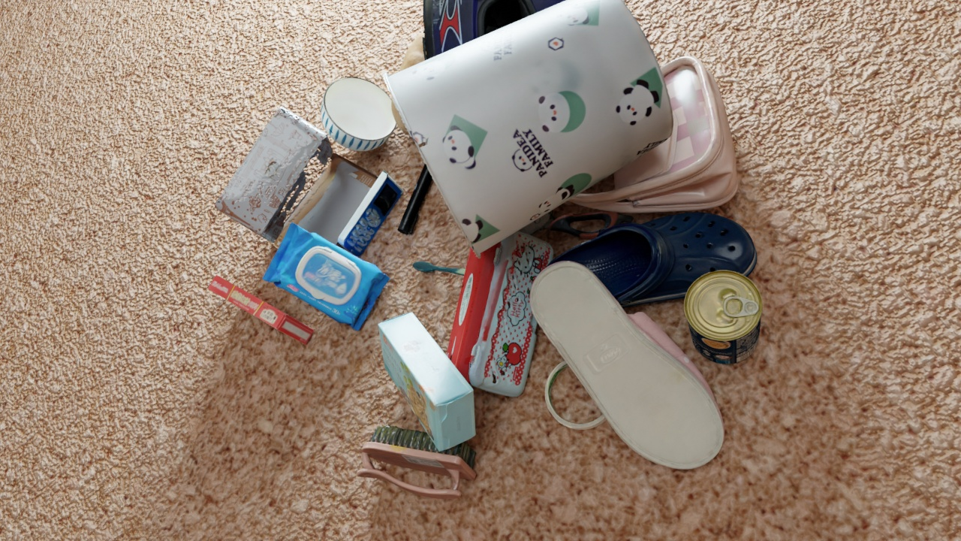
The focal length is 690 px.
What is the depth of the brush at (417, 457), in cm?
83.1
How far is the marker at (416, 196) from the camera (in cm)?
100.9
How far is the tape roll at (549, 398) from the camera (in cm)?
81.7
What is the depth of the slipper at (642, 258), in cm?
80.8
